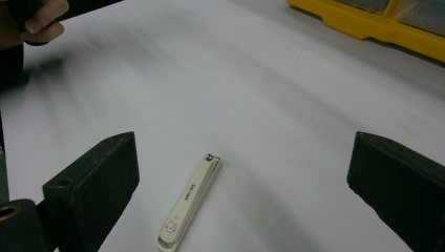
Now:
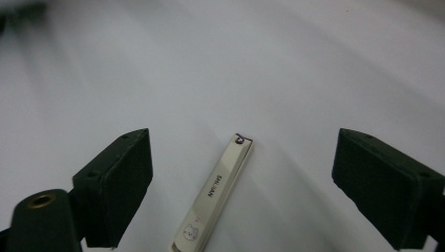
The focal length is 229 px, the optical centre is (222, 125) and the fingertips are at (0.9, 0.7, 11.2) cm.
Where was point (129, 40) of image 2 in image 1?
[128, 84]
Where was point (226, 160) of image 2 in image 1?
[198, 173]
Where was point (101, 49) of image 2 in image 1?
[105, 92]
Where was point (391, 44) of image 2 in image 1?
[332, 83]
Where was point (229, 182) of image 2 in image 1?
[201, 188]
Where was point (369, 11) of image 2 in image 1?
[316, 57]
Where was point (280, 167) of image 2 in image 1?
[245, 180]
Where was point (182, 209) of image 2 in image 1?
[165, 212]
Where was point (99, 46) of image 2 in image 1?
[103, 90]
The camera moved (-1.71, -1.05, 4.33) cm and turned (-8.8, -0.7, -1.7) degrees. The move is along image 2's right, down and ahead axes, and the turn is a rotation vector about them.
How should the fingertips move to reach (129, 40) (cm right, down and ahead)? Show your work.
Same point in image 1: (128, 84)
Lens distortion: small
Corrected for the turn = (128, 84) rotated by (8.8, 0.7, 1.7) degrees = (129, 44)
Parallax in y = 44 - 40 = 4 px, too small to triangulate
Depth: about 19.7 cm
Right of the camera = (x - centre x) * depth / focal length = (129 - 222) * 19.7 / 229 = -8.0 cm
Down from the camera = (y - centre y) * depth / focal length = (40 - 125) * 19.7 / 229 = -7.3 cm
Offset = (right, down, depth) - fingertips = (-8.0, -7.3, 19.7) - (0.9, 0.7, 11.2) = (-8.9, -8.0, 8.5) cm
Between the fingers? no
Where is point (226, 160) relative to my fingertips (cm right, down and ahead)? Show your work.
Same point in image 1: (198, 173)
Lens distortion: small
Corrected for the turn = (198, 173) rotated by (8.8, 0.7, 1.7) degrees = (200, 136)
Parallax in x = 200 - 226 = -26 px
Pixels from centre = 200 - 222 = -22 px
Depth = (focal length * move right - pixels from centre * move ahead) / parallax = (229 * (-1.71) - (-22) * 4.33) / (-26) = (-391.59 - (-95.26)) / (-26) = -296.33 / (-26) = 11.4 cm
Right of the camera = (x - centre x) * depth / focal length = (226 - 222) * 11.4 / 229 = 0.2 cm
Down from the camera = (y - centre y) * depth / focal length = (160 - 125) * 11.4 / 229 = 1.7 cm
Offset = (right, down, depth) - fingertips = (0.2, 1.7, 11.4) - (0.9, 0.7, 11.2) = (-0.7, 1.0, 0.2) cm
Between the fingers? maybe
